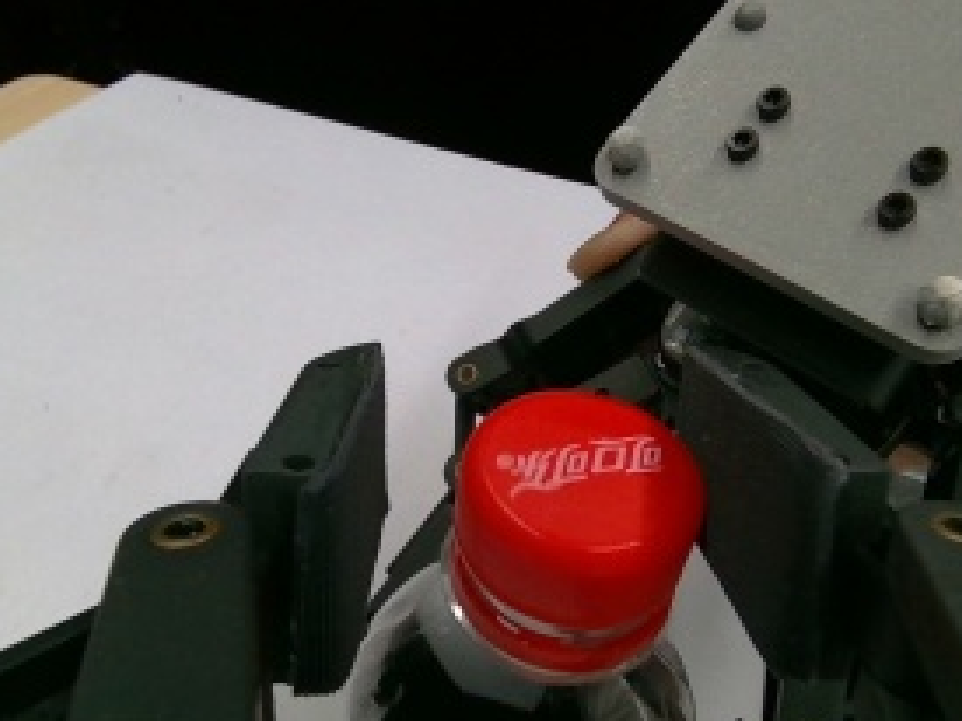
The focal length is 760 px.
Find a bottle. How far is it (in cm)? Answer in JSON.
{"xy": [522, 705], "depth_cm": 9.3}
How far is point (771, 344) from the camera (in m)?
0.13
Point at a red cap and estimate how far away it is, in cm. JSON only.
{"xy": [578, 519], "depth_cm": 8.3}
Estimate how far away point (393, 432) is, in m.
0.35
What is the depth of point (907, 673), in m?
0.07
